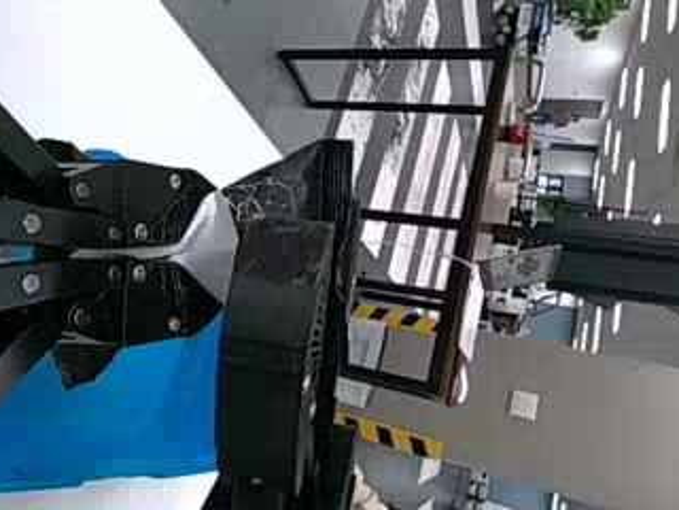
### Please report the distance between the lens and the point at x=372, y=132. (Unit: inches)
Roughly 118.0 inches

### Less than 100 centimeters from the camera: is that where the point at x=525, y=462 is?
No

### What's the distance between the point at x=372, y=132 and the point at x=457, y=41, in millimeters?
Roughly 2575 millimeters

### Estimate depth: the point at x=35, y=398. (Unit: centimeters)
Roughly 41.3 centimeters

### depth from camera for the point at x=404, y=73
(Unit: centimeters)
Roughly 340.3 centimeters

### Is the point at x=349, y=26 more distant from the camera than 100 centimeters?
Yes

